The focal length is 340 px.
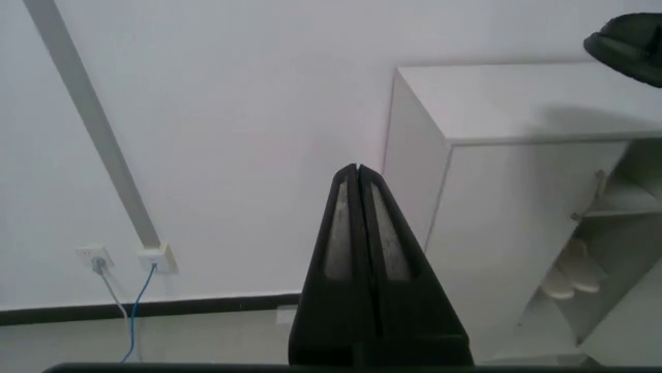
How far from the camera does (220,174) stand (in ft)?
2.38

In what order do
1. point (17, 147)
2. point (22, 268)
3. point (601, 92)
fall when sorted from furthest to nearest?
point (22, 268) → point (17, 147) → point (601, 92)

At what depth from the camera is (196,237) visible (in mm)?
834

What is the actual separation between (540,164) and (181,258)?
0.82m

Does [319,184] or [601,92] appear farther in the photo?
[319,184]

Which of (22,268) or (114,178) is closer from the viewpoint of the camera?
(114,178)

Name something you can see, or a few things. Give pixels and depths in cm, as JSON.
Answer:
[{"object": "cabinet", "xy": [497, 218], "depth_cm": 48.4}]

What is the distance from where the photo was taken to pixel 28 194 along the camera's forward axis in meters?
0.73

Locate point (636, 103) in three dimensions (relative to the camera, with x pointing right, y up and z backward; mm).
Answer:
(445, 127, -489)

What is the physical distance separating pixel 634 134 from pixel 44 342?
1.41 meters

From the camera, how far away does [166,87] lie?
603mm

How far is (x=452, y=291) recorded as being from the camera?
0.59 m

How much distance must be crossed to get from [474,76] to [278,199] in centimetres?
46.8

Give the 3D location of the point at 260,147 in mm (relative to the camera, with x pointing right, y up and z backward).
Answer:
(-142, 88, -692)

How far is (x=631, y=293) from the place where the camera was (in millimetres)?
682

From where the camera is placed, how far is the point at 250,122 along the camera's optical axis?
65.8 cm

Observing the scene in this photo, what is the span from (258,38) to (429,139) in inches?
13.14

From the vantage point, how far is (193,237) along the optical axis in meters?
0.83
